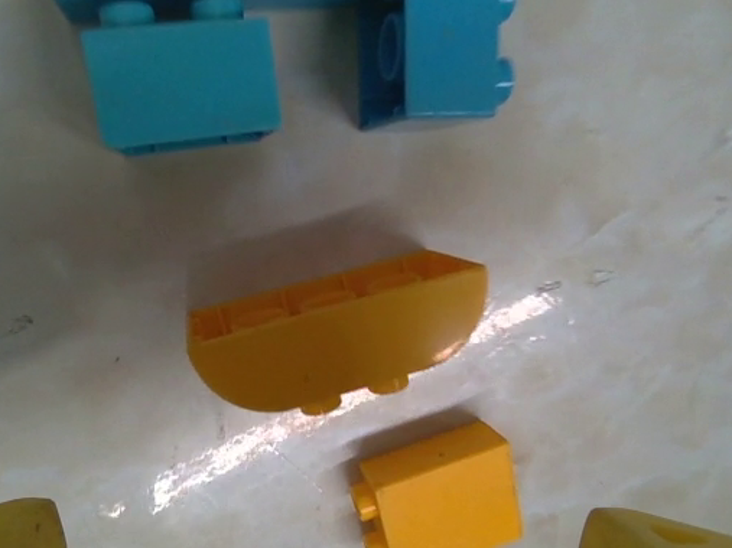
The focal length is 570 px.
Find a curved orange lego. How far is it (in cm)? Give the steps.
Location: (335, 330)
Edges: (193, 366), (484, 308)
Size in the image = √((484 − 193)² + (366 − 308)²) = 297 px
True size ≈ 6.1 cm
Depth = focal length × true size ÷ size in the image = 570 × 6.1 ÷ 297 = 11.7 cm
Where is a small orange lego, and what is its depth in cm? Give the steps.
Location: (439, 496)
Edges: (363, 528), (514, 475)
Size in the image = √((514 − 363)² + (528 − 475)²) = 160 px
True size ≈ 4.5 cm
Depth = focal length × true size ÷ size in the image = 570 × 4.5 ÷ 160 = 16.0 cm
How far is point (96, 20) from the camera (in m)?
0.119
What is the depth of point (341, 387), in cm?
11.8
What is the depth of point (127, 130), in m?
0.098
